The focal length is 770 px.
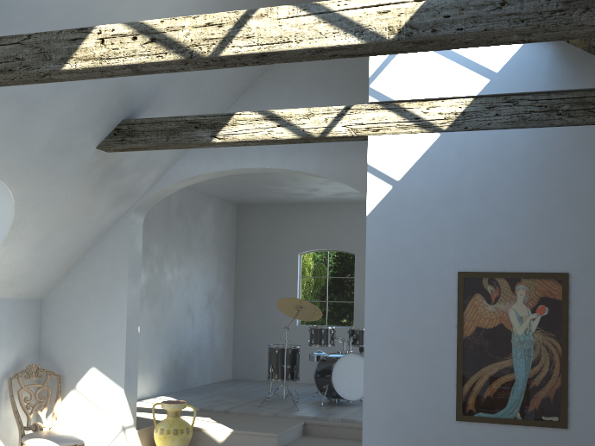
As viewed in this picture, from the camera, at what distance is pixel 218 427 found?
26.5 ft

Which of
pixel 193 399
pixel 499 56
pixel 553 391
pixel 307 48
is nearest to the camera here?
pixel 307 48

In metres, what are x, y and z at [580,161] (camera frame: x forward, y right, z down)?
(5.25, 1.92, -0.41)

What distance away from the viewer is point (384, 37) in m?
3.72

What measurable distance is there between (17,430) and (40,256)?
182cm

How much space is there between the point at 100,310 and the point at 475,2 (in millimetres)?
5373

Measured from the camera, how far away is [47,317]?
26.1 feet

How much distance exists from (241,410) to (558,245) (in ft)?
16.7

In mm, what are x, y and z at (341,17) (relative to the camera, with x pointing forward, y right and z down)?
(3793, 214, -998)

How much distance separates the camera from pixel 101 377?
25.2 feet

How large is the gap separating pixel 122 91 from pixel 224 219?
21.3 ft

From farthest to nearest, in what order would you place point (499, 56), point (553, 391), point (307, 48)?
point (499, 56)
point (553, 391)
point (307, 48)

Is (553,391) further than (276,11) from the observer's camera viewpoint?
Yes

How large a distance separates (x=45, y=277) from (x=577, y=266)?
16.7ft

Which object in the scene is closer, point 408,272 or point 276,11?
point 276,11

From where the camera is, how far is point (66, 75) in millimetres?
4367

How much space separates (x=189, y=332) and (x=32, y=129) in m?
6.00

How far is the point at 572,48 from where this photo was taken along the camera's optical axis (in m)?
5.34

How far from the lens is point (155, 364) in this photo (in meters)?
10.2

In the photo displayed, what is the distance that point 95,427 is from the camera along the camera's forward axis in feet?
25.0

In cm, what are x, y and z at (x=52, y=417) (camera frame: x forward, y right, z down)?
(762, -248, 196)

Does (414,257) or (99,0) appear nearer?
(99,0)

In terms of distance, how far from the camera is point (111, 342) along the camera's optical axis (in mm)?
7673
